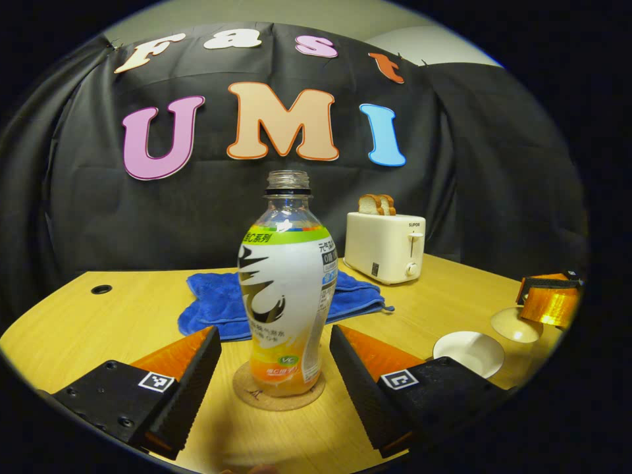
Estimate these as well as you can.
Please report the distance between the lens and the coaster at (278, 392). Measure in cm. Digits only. 12.3
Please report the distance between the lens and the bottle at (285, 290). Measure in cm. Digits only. 9.9
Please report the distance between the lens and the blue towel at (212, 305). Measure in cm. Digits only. 26.3
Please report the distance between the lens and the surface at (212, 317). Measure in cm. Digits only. 23.9
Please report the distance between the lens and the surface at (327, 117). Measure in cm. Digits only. 61.6
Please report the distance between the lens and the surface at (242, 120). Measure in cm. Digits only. 51.3
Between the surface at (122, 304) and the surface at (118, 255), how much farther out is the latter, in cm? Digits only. 17.8
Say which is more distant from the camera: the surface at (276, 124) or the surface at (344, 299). surface at (276, 124)
